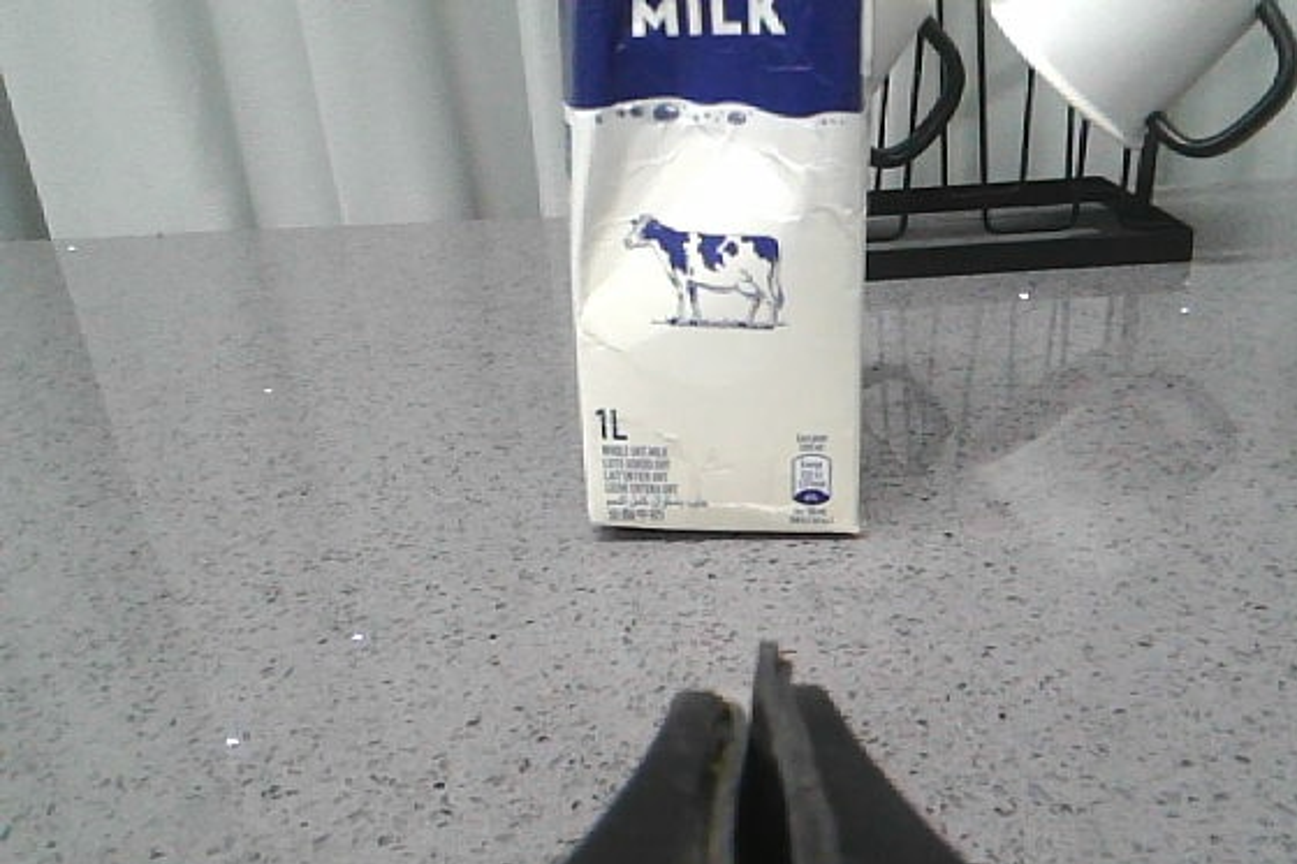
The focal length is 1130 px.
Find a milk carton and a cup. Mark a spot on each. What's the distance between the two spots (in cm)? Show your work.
Milk carton: pixel (712, 110), depth ≈ 26.2 cm
Cup: pixel (1119, 59), depth ≈ 47.2 cm
Offset in the image plane ≈ 18.7 cm
Depth offset = 47.2 − 26.2 = 21.0 cm
Total distance = √(offset in the image plane² + depth offset²) = √(18.7² + 21.0²) = 28.1 cm
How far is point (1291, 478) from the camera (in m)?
0.330
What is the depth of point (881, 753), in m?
0.229
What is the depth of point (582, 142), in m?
0.266
